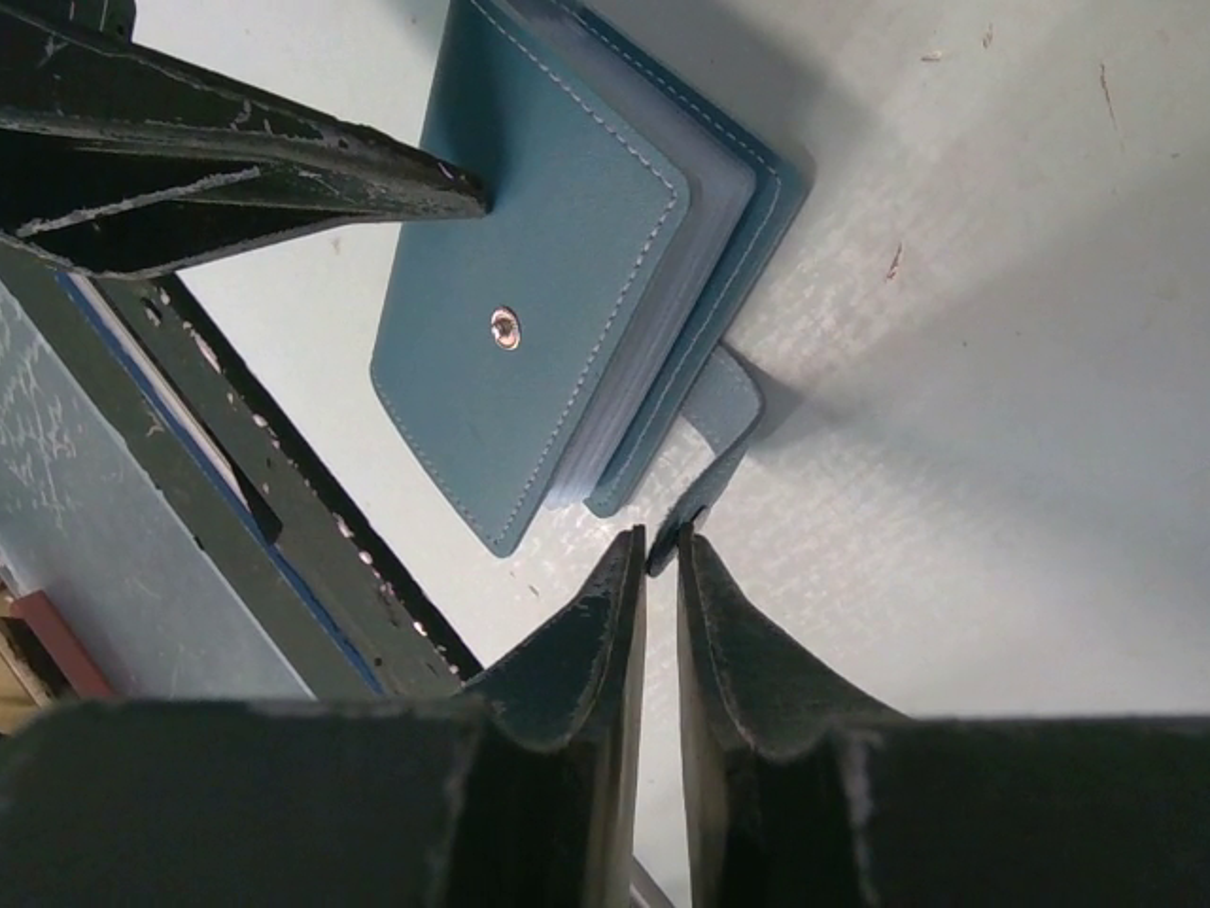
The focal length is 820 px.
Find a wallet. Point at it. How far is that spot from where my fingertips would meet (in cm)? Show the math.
Where the fingertips would meet: at (659, 547), depth: about 14.9 cm
Wallet: at (564, 301), depth: about 15.7 cm
Forward = object depth - fingertip depth = 15.7 - 14.9 = 0.8 cm
Right of the fingertips: about -1.8 cm
Down from the fingertips: about -4.6 cm
Distance = sqrt(forward^2 + right^2 + down^2) = sqrt(0.8^2 + (-1.8)^2 + (-4.6)^2) = 5.0 cm
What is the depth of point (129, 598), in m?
0.498
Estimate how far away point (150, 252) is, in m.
0.162
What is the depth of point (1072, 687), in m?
0.160
